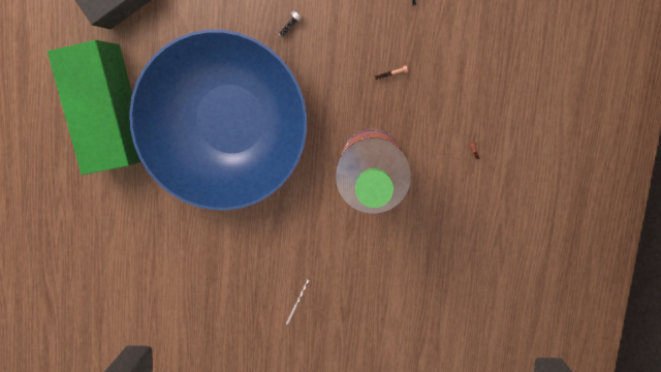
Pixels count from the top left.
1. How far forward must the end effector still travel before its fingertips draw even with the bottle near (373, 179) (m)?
Close to 0.292 m.
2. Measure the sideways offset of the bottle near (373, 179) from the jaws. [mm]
Looks like 22 mm to the right.
